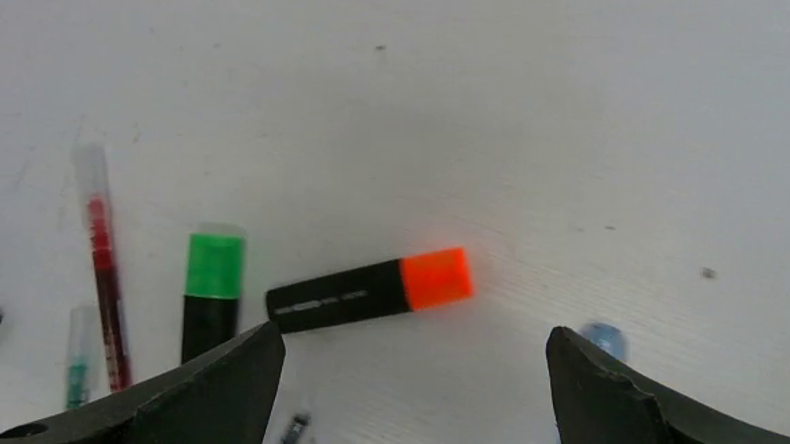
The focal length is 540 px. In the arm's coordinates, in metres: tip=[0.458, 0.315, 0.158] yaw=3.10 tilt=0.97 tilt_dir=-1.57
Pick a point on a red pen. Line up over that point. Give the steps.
Red pen: pixel (89, 157)
Spot straight below the gripper: (439, 331)
Error right in the image ≈ -0.191 m
Error up in the image ≈ 0.091 m
Image right, in the arm's axes = (cos(yaw), sin(yaw)) = (cos(3.10), sin(3.10)) = (-0.999, 0.042)
Image up, in the arm's axes = (-sin(yaw), cos(yaw)) = (-0.042, -0.999)
Move = error right × image right + error up × image up = -0.191 × (-0.999, 0.042) + 0.091 × (-0.042, -0.999) = (0.187, -0.099) m
Goal = tip + move = (0.458, 0.315) + (0.187, -0.099) = (0.645, 0.216) m
Distance to move = √(0.187² + (-0.099)²) = 0.212 m
Lined up already (within 0.02 m)? 0.212 ≥ 0.02, so no
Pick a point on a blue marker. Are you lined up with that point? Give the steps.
Blue marker: pixel (606, 333)
Spot straight below the gripper: (439, 331)
Error right in the image ≈ 0.084 m
Error up in the image ≈ 0.000 m
Image right, in the arm's axes = (cos(yaw), sin(yaw)) = (cos(3.10), sin(3.10)) = (-0.999, 0.042)
Image up, in the arm's axes = (-sin(yaw), cos(yaw)) = (-0.042, -0.999)
Move = error right × image right + error up × image up = 0.084 × (-0.999, 0.042) + 0.000 × (-0.042, -0.999) = (-0.084, 0.004) m
Goal = tip + move = (0.458, 0.315) + (-0.084, 0.004) = (0.374, 0.319) m
Distance to move = √((-0.084)² + 0.004²) = 0.084 m
Lined up (within 0.02 m)? 0.084 ≥ 0.02, so no
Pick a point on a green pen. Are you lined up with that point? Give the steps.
Green pen: pixel (83, 347)
Spot straight below the gripper: (439, 331)
Error right in the image ≈ -0.191 m
Error up in the image ≈ -0.012 m
Image right, in the arm's axes = (cos(yaw), sin(yaw)) = (cos(3.10), sin(3.10)) = (-0.999, 0.042)
Image up, in the arm's axes = (-sin(yaw), cos(yaw)) = (-0.042, -0.999)
Move = error right × image right + error up × image up = -0.191 × (-0.999, 0.042) + (-0.012) × (-0.042, -0.999) = (0.191, 0.004) m
Goal = tip + move = (0.458, 0.315) + (0.191, 0.004) = (0.649, 0.319) m
Distance to move = √(0.191² + 0.004²) = 0.191 m
Lined up (within 0.02 m)? 0.191 ≥ 0.02, so no
